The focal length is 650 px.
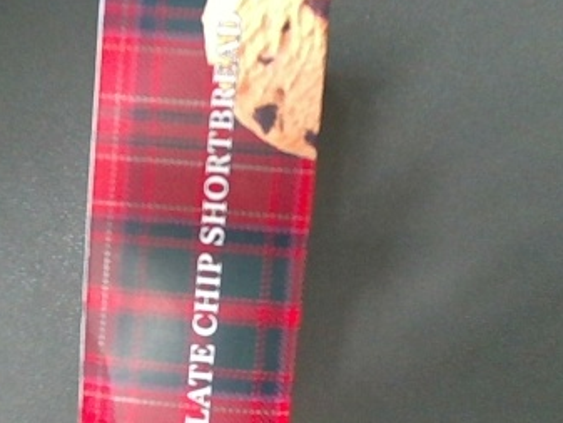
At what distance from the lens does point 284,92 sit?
0.368 feet

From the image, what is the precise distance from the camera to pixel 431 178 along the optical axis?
0.636 feet

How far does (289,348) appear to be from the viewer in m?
0.114

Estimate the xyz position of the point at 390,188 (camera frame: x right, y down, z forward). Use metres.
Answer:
(0.032, -0.007, 0.194)

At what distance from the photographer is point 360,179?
0.637 ft

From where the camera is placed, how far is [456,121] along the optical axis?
0.194 m

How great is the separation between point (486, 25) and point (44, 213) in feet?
0.464

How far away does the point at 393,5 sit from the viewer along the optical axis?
19.5cm

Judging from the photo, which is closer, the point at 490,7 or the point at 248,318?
the point at 248,318

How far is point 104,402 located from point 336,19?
0.131 meters

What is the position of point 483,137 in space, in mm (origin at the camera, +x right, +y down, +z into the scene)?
(58, -21, 194)

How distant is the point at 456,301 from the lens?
0.193m

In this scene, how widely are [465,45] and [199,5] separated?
0.349 feet

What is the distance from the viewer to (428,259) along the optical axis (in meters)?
0.194

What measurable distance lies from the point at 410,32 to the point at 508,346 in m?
0.096

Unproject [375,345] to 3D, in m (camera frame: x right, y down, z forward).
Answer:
(0.028, 0.040, 0.193)

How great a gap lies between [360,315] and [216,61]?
0.345ft

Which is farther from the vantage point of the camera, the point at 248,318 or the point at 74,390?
the point at 74,390

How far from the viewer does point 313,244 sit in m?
0.194

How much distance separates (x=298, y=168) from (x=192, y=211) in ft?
0.064

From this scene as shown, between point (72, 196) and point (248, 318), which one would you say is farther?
point (72, 196)
